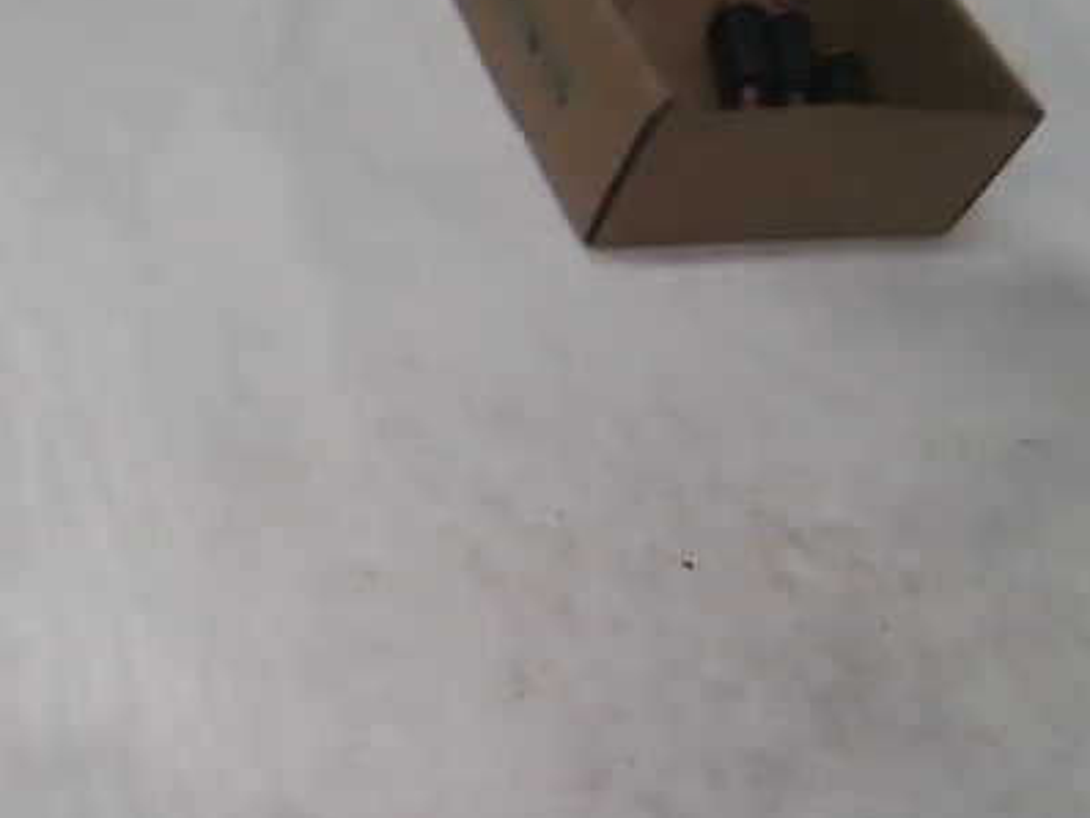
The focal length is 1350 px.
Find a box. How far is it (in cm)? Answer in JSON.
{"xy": [786, 171], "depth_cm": 39.6}
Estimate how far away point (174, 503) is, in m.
0.305
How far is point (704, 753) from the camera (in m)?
0.309
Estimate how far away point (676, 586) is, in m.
0.334
